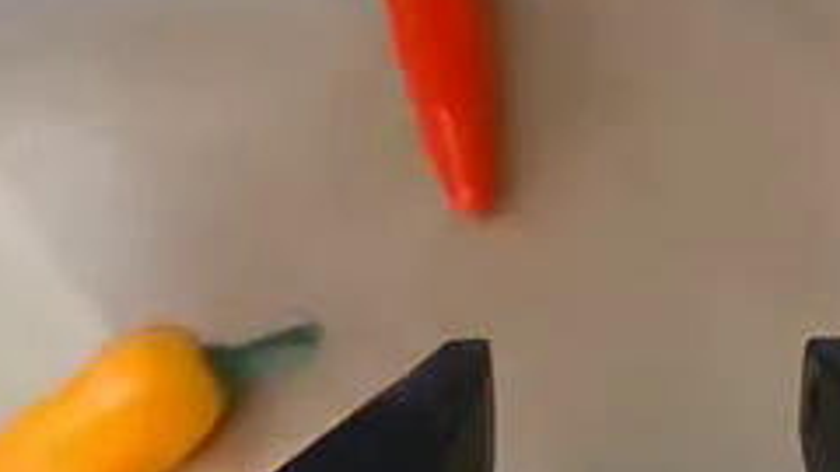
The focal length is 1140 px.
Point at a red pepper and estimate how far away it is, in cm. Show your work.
Pixel: (439, 40)
Edges: (397, 62), (497, 42)
Size in pixels = √((497 − 397)² + (62 − 42)²) = 102 px
Actual size ≈ 1.4 cm
Distance = focal length × actual size / size in pixels = 1140 × 1.4 / 102 = 15.6 cm
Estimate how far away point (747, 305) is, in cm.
14.0
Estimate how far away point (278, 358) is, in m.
0.151
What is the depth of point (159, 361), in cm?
14.0
